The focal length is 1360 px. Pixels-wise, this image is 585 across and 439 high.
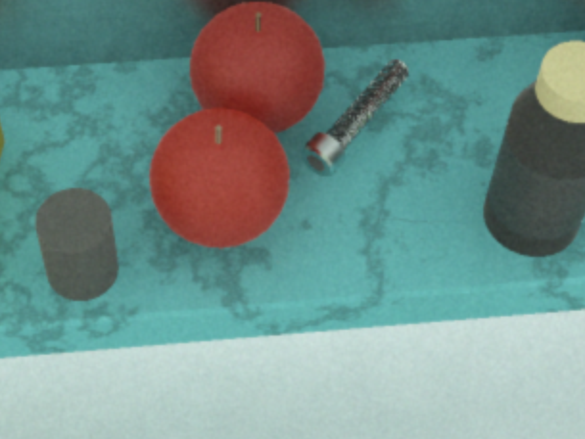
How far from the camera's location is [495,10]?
0.660 meters

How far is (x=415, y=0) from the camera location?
64.7cm

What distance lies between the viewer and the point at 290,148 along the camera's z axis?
2.094 feet

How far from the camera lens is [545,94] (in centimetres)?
53.4

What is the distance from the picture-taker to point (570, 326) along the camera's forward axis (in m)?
1.481

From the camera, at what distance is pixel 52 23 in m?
0.631

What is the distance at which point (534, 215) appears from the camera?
58.5 cm
